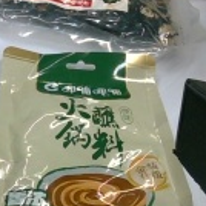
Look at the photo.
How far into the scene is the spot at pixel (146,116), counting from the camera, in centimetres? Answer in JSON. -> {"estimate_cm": 25.6}
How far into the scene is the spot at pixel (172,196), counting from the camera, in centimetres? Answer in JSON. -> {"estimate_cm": 20.5}
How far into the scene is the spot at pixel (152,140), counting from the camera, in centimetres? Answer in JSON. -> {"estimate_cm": 23.9}
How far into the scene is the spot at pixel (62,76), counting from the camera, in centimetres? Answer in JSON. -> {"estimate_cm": 26.6}
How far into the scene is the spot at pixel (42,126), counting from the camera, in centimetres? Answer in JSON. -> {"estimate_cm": 22.6}
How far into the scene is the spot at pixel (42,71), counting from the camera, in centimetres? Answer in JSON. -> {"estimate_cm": 26.6}
